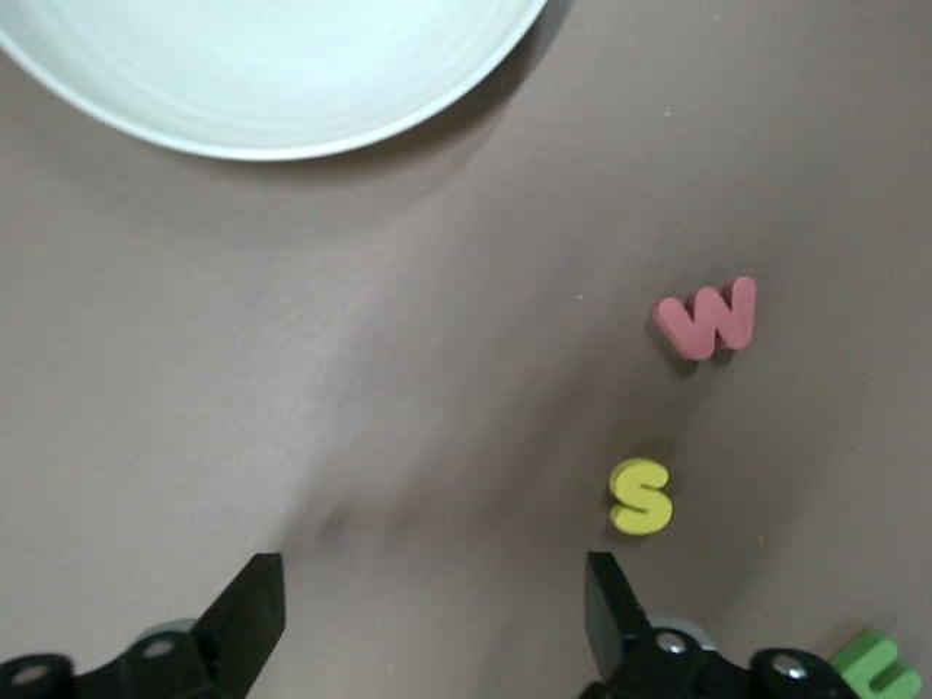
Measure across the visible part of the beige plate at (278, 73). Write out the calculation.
Actual size: about 12.9 cm
Edge pixels: (38, 80), (481, 80)
Apparent size = 481 - 38 = 443 px
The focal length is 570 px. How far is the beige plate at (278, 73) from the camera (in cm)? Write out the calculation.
Depth = focal length * actual size / apparent size = 570 * 12.9 / 443 = 16.6 cm
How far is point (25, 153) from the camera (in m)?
0.19
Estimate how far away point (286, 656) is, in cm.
19.3
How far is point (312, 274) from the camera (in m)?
0.19
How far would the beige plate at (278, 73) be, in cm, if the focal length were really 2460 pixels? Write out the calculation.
Depth = focal length * actual size / apparent size = 2460 * 12.9 / 443 = 71.6 cm
